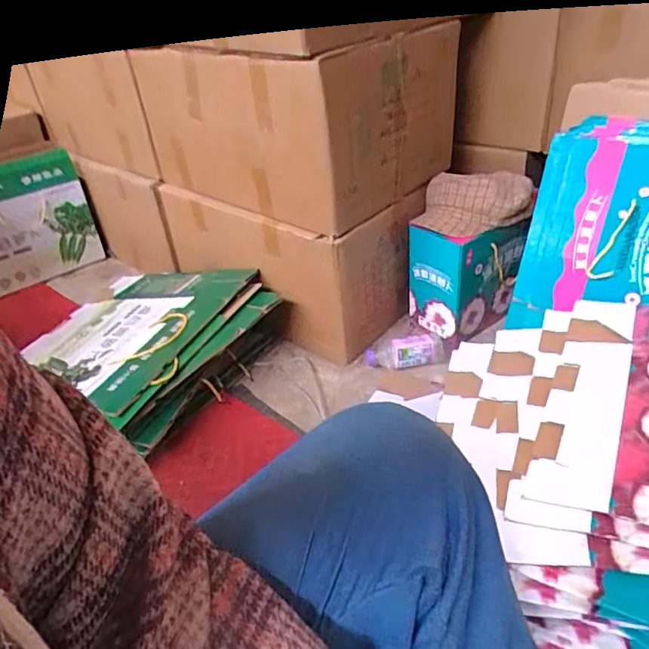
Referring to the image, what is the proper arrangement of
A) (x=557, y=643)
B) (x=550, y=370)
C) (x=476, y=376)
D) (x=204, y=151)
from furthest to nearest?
(x=204, y=151), (x=476, y=376), (x=550, y=370), (x=557, y=643)

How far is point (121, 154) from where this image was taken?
145.1cm

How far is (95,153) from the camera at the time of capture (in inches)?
60.62

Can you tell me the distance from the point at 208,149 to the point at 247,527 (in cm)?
95.2

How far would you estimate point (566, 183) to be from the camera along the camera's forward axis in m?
0.980

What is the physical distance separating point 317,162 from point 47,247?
104.7 centimetres

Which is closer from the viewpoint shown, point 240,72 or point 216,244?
point 240,72

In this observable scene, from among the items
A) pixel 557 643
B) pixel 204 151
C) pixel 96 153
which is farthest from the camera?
pixel 96 153

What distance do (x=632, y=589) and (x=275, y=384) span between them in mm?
756

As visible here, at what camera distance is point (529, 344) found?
89.0 cm

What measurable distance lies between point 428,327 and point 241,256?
18.29 inches

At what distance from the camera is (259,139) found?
3.471ft

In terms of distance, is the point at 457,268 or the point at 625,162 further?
the point at 457,268

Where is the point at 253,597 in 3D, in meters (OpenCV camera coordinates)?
(-0.044, 0.169, 0.330)

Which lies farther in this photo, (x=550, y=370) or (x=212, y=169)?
(x=212, y=169)

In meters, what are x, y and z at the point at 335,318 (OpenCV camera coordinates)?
(0.024, -0.014, 1.160)

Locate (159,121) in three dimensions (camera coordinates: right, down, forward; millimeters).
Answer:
(-388, -478, 1253)

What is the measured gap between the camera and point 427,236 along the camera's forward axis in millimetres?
1106

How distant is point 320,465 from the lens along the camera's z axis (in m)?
0.377

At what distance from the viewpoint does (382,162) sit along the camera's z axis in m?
1.035

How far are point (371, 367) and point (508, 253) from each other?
0.399 meters

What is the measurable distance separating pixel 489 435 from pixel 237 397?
568mm

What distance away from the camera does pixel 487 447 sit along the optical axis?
73.9cm
